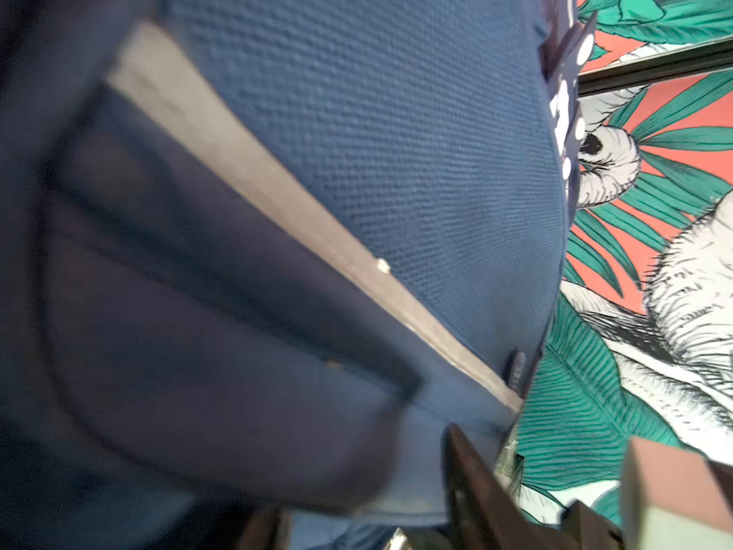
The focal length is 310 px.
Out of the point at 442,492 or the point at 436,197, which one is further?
the point at 442,492

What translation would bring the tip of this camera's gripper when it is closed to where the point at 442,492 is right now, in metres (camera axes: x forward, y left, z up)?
(0.025, -0.028, -0.030)

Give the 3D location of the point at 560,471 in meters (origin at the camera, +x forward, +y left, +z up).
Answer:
(0.604, -0.379, -0.357)

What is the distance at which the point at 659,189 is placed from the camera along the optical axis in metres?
0.54

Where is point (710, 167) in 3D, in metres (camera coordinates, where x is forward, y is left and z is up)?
(0.502, -0.574, 0.167)

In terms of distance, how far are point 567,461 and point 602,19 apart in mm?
731

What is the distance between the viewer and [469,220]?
9.7 cm

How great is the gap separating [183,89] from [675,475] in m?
0.16

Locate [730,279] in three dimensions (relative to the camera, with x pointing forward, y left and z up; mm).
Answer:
(482, -578, -6)

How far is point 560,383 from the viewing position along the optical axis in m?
0.61

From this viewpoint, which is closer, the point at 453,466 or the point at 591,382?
the point at 453,466

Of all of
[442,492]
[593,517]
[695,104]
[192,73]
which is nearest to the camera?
[192,73]

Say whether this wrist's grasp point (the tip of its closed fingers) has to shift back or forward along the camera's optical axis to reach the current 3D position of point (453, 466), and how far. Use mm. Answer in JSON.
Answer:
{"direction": "back", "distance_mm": 19}

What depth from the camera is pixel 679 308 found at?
0.52 meters

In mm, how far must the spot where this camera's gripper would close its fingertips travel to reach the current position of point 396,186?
72

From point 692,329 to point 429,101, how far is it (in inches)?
27.20

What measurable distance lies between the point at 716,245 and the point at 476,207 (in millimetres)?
664

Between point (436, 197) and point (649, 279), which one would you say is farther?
point (649, 279)

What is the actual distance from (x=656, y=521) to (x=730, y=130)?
0.71 meters

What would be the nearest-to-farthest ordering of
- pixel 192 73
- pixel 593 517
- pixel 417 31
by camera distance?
pixel 192 73 < pixel 417 31 < pixel 593 517

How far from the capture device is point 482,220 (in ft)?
0.34

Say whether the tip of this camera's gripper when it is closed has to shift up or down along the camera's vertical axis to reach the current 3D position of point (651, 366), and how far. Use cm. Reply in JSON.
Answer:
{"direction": "down", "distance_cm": 10.0}

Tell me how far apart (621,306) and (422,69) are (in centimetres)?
68.0

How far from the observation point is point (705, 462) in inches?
3.93

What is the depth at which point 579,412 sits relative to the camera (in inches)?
23.29

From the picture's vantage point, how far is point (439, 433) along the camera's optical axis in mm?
117

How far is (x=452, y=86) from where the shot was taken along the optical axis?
0.08 m
